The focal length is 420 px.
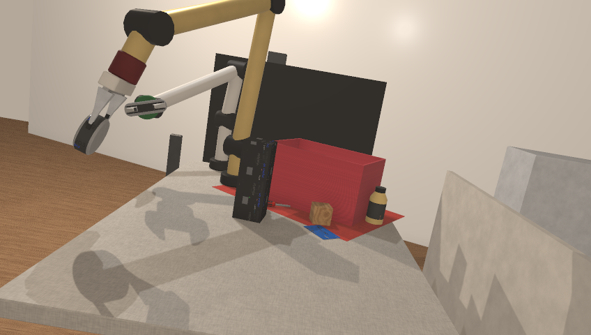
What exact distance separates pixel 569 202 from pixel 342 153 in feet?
4.027

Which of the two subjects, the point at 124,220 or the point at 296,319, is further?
the point at 124,220

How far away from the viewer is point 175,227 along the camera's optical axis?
93.5 centimetres

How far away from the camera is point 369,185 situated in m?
1.191

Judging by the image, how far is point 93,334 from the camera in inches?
70.90

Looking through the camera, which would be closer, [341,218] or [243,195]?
[243,195]

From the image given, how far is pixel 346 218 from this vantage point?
3.761ft

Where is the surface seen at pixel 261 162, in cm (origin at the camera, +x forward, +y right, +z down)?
(101.9, -8.3, -1.3)

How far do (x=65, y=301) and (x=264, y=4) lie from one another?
934 millimetres

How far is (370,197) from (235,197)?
0.391 meters

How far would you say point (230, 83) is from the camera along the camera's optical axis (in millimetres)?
1479

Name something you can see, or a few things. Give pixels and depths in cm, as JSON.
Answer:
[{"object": "box", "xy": [254, 179], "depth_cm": 102.9}, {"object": "card", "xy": [321, 232], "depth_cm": 105.8}, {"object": "block", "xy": [320, 213], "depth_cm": 110.4}, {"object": "can", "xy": [90, 136], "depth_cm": 84.5}]

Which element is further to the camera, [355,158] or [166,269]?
[355,158]

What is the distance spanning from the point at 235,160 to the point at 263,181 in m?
0.317

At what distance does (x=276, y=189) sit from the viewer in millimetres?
1243

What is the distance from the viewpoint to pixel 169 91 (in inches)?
52.19

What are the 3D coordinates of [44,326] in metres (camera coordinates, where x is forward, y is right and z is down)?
(1.798, -1.063, 0.675)

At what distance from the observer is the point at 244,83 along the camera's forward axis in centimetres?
130.2
